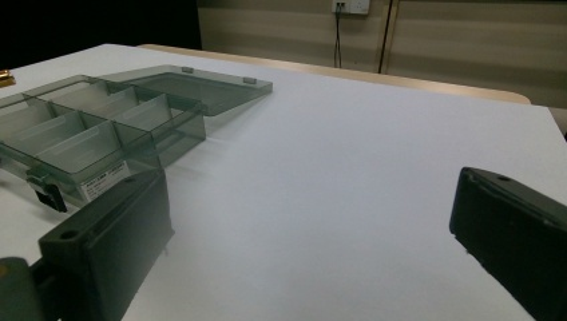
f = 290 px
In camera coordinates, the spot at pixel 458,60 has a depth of 135 centimetres.
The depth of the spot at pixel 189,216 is 21 centimetres.
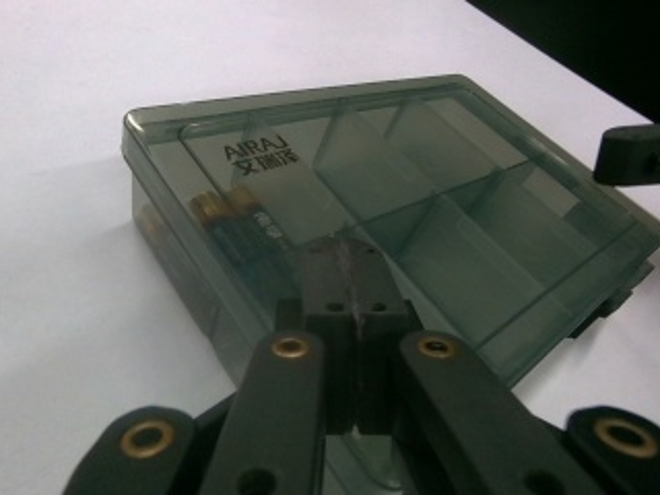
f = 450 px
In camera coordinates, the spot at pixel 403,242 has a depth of 19 centimetres.
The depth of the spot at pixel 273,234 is 13 centimetres.
